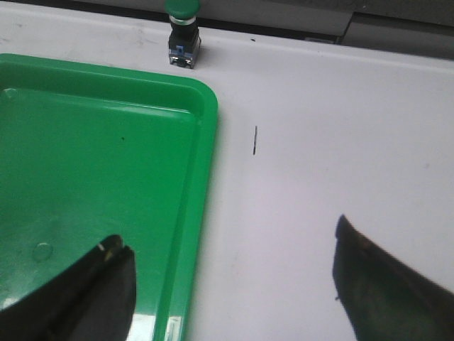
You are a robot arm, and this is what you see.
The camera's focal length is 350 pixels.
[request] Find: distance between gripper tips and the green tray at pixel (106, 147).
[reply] 27.6 centimetres
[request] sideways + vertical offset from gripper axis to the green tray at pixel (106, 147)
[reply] 12.6 centimetres left, 4.1 centimetres down
